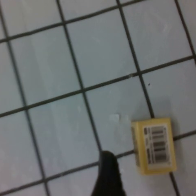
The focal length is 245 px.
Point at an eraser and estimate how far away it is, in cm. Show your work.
Position in the image: (153, 144)
Edge pixels: (150, 119), (157, 173)
Span in the image = sqrt((157 - 150)^2 + (173 - 119)^2) = 54 px
Physical span ≈ 3.6 cm
Depth = focal length * physical span / span in the image = 245 * 3.6 / 54 = 16.3 cm
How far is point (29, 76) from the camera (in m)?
0.17
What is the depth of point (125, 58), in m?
0.17
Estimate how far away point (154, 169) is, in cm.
16.3
